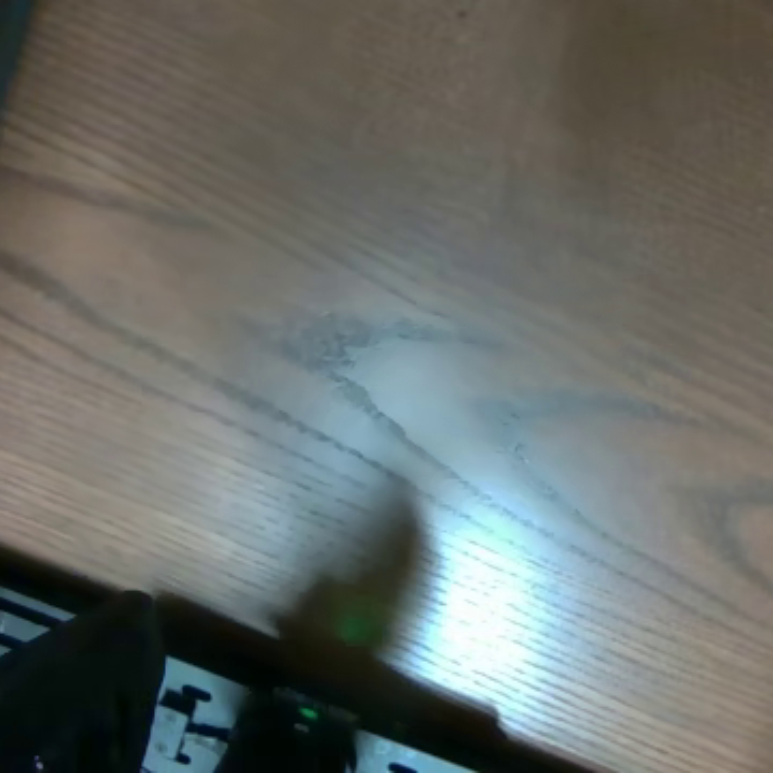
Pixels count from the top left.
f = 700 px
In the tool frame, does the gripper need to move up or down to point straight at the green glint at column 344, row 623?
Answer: down
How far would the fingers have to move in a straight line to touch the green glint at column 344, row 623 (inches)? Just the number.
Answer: 11.8
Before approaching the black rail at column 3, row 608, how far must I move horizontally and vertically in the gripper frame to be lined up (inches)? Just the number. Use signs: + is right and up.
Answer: (-9.8, -7.3)
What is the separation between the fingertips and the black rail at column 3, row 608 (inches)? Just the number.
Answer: 14.5
